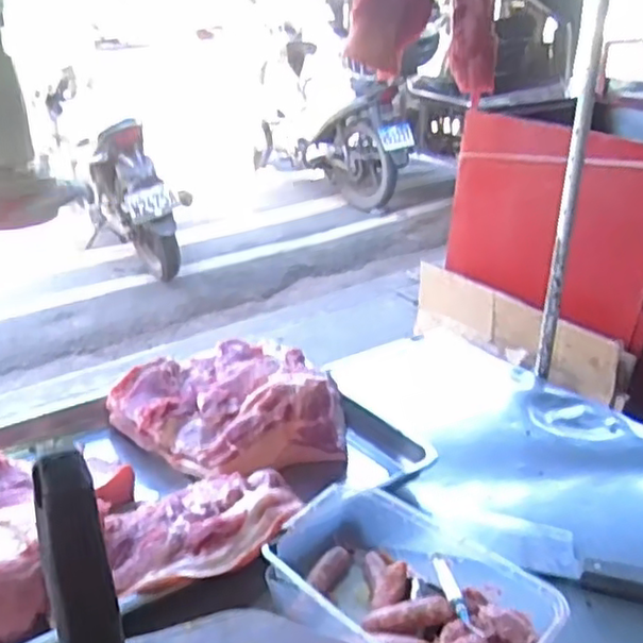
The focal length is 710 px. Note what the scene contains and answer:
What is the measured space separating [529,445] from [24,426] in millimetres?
706

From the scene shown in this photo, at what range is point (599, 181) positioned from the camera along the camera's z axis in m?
1.785

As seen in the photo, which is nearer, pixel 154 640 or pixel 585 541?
pixel 154 640

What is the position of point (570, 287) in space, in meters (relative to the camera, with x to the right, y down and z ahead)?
(0.660, -0.090, 1.948)

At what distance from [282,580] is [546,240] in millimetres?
1455

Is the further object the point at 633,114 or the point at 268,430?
the point at 633,114

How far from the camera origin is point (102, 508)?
2.397ft

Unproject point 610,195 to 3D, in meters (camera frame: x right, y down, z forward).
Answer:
(0.695, -0.305, 1.771)

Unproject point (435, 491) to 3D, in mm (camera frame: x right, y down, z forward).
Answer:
(142, 215, 911)

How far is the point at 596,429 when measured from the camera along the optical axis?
3.342 feet

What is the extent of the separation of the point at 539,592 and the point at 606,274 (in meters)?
1.378

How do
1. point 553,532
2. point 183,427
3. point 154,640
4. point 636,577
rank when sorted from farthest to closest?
point 183,427, point 553,532, point 636,577, point 154,640

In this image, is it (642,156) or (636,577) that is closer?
(636,577)

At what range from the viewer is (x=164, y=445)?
0.884 metres

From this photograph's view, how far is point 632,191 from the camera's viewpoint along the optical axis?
5.641 ft

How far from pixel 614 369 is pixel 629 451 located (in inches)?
28.14

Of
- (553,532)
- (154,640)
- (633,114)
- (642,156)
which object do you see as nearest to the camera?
(154,640)

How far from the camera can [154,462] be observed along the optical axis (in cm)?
92.5

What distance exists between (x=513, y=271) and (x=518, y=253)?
0.075m

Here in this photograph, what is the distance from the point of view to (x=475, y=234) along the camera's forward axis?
2.093 m

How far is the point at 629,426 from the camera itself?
3.397ft

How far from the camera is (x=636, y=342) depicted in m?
1.864
